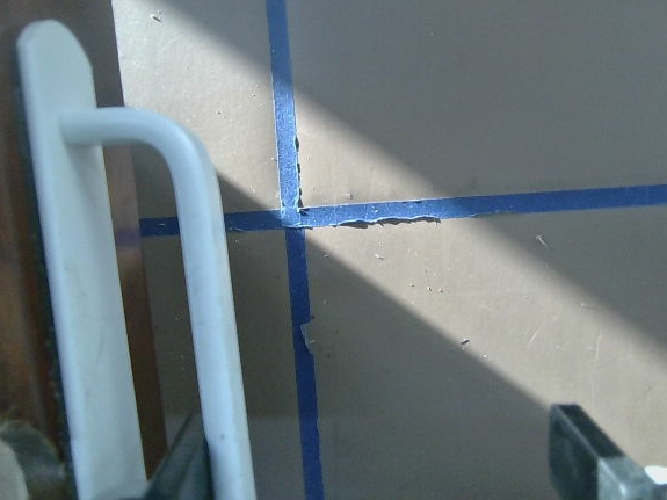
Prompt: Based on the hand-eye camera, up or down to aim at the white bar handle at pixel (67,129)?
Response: up

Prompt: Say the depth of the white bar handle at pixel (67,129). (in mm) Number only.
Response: 123

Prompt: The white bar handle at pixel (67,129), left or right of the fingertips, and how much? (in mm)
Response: 74 to the left

